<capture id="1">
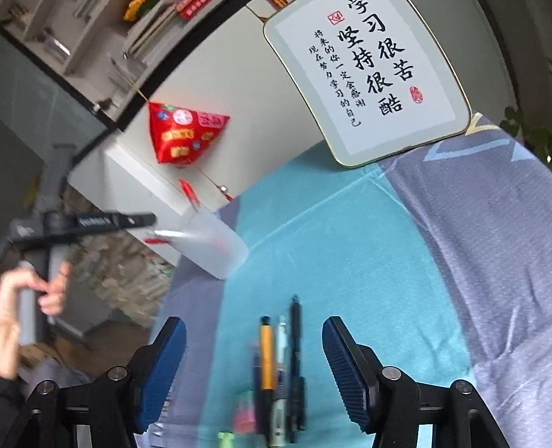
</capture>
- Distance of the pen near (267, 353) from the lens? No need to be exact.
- I'd estimate 22 centimetres.
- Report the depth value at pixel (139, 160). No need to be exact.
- About 72 centimetres from the camera.
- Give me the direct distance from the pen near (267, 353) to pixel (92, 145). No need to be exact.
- About 68 centimetres.
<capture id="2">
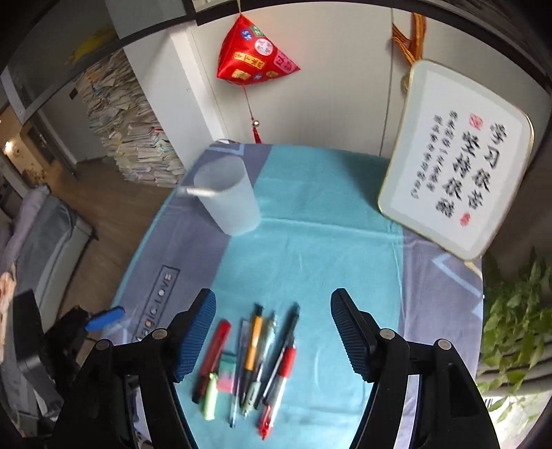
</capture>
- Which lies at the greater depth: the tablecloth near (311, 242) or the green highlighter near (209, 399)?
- The tablecloth is further.
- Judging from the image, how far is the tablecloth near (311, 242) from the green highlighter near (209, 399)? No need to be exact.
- Estimated: 25 centimetres.
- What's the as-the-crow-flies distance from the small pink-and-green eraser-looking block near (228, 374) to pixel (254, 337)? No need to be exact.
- Around 6 centimetres, point to point.
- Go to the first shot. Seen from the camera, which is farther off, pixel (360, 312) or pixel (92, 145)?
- Pixel (92, 145) is the more distant one.
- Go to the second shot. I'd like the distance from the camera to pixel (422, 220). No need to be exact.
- Looks like 25 centimetres.
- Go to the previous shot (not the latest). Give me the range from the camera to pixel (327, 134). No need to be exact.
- Its depth is about 33 centimetres.
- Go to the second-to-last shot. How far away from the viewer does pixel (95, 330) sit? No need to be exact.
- Maybe 256 centimetres.
